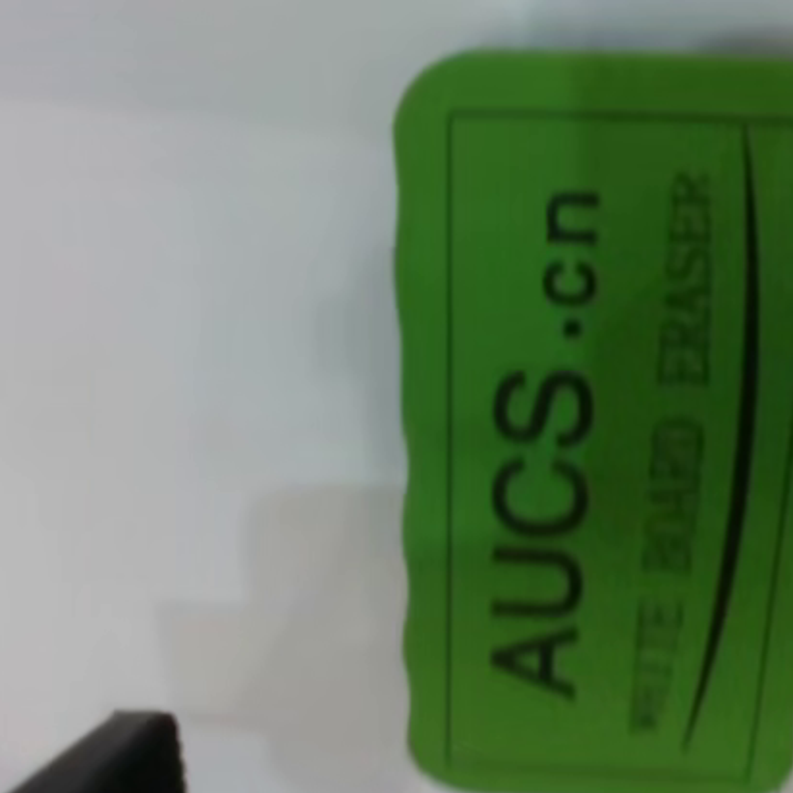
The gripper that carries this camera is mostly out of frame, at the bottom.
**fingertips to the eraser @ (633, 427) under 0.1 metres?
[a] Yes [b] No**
[a] Yes

